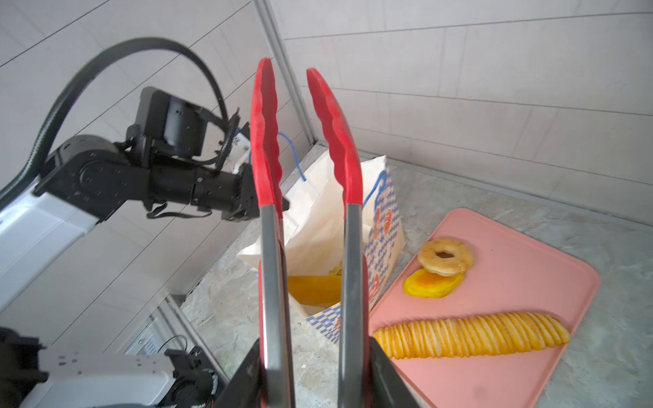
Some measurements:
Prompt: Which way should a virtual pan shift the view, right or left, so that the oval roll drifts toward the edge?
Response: left

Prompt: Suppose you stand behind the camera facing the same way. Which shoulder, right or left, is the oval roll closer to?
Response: right

